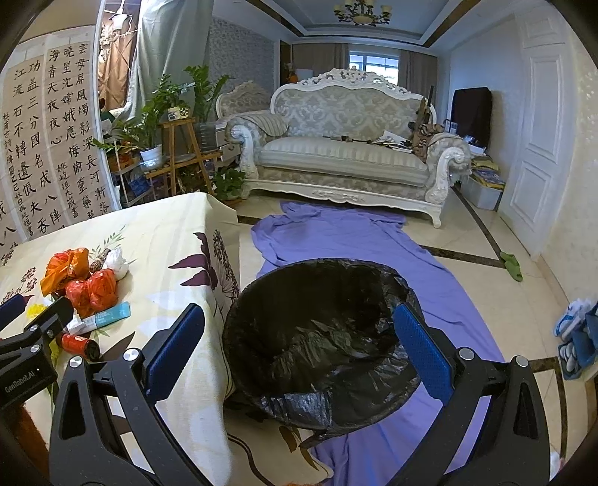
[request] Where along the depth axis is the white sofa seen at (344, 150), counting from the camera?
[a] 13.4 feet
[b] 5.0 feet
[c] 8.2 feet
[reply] [b] 5.0 feet
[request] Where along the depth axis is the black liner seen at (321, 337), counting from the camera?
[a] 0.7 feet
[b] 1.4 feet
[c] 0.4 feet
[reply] [b] 1.4 feet
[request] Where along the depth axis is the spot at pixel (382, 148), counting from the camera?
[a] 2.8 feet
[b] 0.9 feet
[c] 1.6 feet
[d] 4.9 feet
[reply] [d] 4.9 feet
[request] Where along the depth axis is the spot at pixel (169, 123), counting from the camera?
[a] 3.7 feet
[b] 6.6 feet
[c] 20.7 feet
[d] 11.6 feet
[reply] [a] 3.7 feet
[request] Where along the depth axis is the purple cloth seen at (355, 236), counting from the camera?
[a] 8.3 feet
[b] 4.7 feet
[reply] [b] 4.7 feet
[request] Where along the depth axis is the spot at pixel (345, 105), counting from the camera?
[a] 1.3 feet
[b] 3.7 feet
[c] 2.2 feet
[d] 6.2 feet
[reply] [d] 6.2 feet
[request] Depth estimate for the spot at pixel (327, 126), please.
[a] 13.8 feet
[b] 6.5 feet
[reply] [b] 6.5 feet
